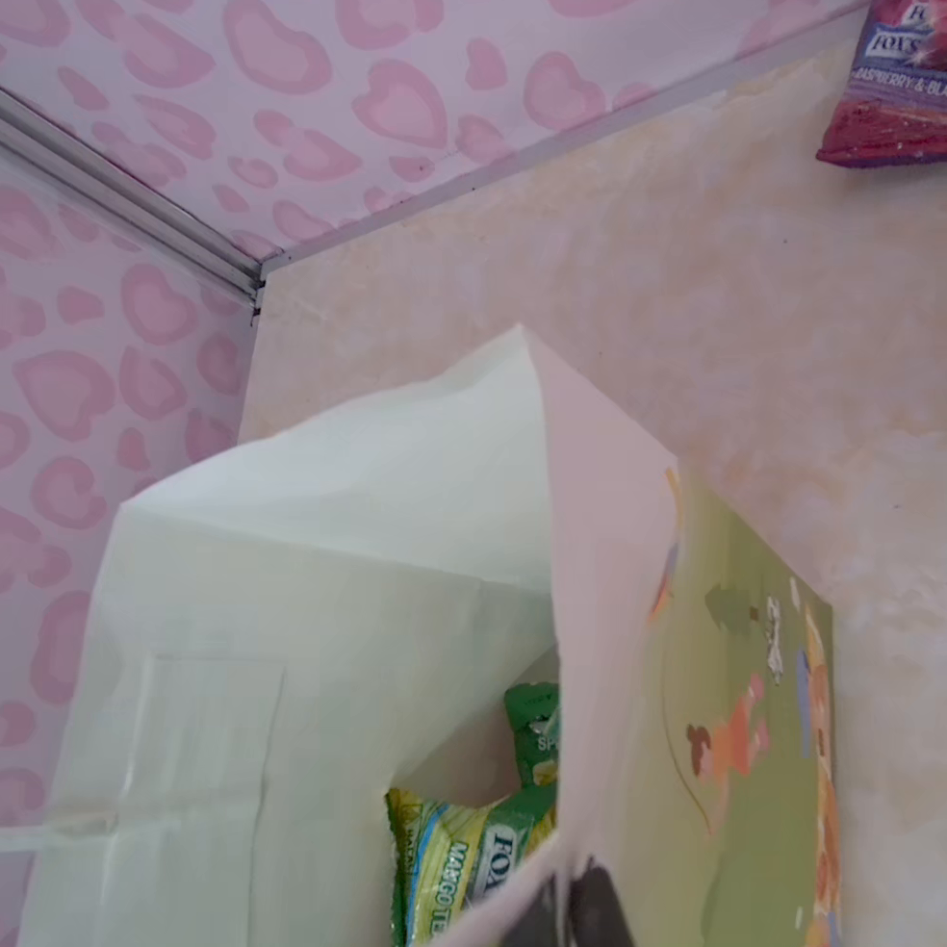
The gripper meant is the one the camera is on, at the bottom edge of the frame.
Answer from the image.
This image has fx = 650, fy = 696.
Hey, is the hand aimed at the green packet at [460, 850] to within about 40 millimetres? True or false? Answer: false
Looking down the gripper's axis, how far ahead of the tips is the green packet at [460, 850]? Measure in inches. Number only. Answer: 3.1
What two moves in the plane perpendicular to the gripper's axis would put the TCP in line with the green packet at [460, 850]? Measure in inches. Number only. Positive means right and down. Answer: -1.3, 3.4
